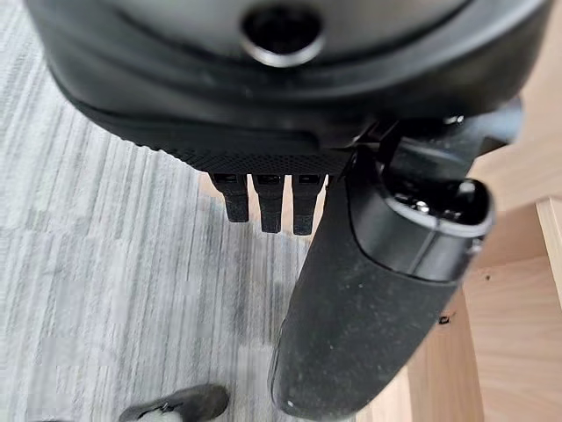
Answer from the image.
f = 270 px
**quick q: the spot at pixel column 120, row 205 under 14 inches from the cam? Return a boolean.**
false

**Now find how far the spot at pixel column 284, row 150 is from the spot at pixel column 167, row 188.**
24.4 inches

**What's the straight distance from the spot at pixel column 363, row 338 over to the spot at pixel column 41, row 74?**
32.9 inches

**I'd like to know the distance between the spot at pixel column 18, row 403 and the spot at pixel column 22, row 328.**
4.8 inches

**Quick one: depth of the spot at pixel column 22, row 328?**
18.1 inches

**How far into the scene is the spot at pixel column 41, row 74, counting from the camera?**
22.4 inches

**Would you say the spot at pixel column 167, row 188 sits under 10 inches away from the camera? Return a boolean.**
false

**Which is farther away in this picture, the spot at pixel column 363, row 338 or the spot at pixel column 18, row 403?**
the spot at pixel column 18, row 403

